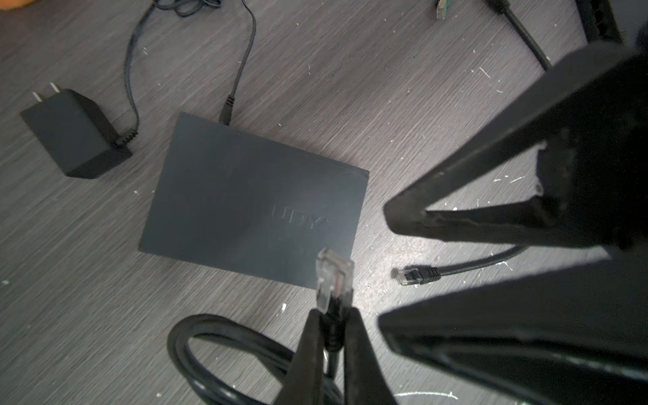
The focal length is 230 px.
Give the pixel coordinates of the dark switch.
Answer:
[245, 200]

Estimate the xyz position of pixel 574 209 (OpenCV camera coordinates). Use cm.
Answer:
(8.5, 0.5, 7.9)

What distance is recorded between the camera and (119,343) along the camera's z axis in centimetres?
18.2

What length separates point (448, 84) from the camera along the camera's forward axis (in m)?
0.247

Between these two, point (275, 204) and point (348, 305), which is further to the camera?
point (275, 204)

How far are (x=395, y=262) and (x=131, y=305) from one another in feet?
0.763

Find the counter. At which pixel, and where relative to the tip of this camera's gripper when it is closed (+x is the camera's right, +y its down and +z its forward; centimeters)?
(88,280), offset (-19.3, 1.4, 8.6)

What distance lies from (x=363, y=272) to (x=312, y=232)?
71 millimetres

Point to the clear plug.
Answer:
[333,277]

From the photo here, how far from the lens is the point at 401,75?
0.237 metres

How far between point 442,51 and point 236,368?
0.356 meters

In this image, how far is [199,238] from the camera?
17.3 centimetres

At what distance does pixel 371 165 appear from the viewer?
22.7 cm

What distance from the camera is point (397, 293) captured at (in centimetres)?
22.7

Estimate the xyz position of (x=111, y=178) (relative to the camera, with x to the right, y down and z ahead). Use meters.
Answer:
(-0.181, -0.011, 0.186)

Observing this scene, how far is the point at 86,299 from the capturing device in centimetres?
17.9

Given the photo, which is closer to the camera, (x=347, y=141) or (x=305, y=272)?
(x=305, y=272)

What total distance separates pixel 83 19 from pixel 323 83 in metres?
0.203

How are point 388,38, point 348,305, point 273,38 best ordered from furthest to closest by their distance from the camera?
point 388,38, point 273,38, point 348,305

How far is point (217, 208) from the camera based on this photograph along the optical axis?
0.176 meters
